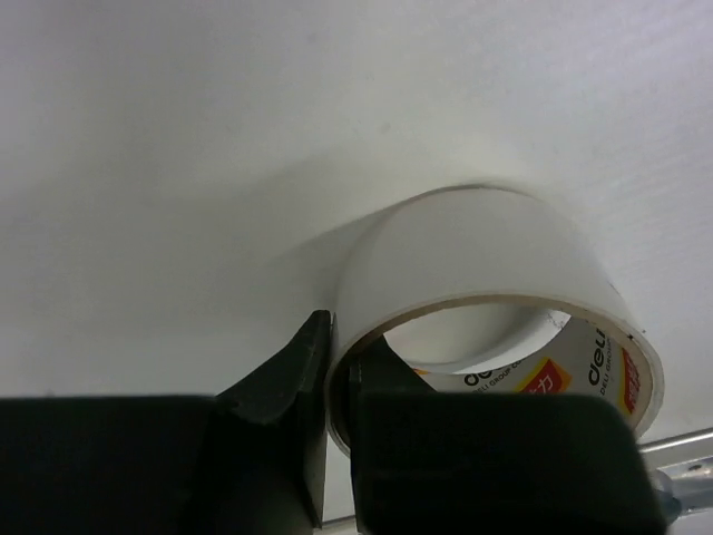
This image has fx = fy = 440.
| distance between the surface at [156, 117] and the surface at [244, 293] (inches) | 2.5 |
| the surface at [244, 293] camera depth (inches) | 6.0 |
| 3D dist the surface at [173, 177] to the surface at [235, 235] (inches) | 1.0 |
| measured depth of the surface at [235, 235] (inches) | 5.3 |
